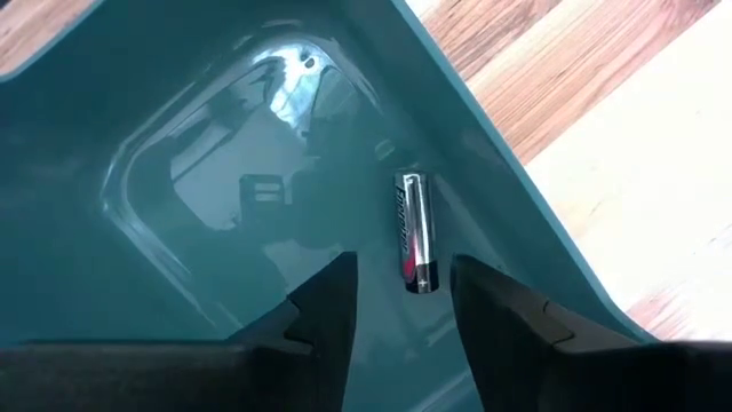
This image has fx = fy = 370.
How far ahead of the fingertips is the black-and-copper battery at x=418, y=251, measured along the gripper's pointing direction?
1.2 in or so.
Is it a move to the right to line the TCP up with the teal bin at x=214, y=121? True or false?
False.
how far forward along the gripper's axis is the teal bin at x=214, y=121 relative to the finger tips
2.1 in.
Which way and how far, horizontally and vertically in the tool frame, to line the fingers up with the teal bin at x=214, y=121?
The gripper should go 2.9 in to the left and 1.5 in up.
